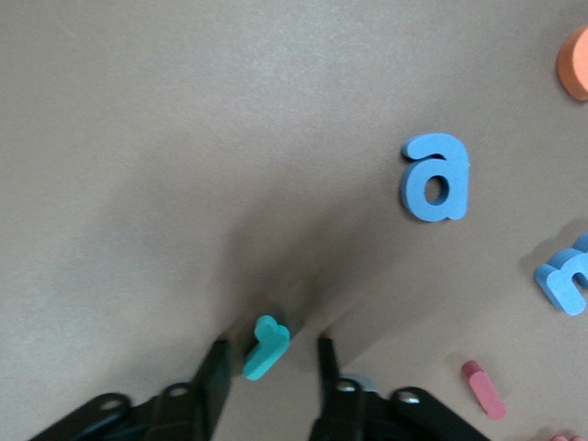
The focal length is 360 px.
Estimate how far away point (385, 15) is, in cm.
12.8
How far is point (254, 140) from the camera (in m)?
0.136
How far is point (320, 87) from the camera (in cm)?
13.3
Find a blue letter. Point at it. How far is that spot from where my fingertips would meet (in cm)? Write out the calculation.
Where the fingertips would meet: pixel (274, 359), depth ≈ 16.4 cm
Blue letter: pixel (435, 177), depth ≈ 14.1 cm
Ahead = object depth - fingertip depth = 14.1 - 16.4 = -2.3 cm
Right of the fingertips ≈ 6.5 cm
Down from the fingertips ≈ -8.1 cm
Straight-line distance = sqrt(ahead^2 + right^2 + down^2) = sqrt((-2.3)^2 + 6.5^2 + (-8.1)^2) = 10.6 cm
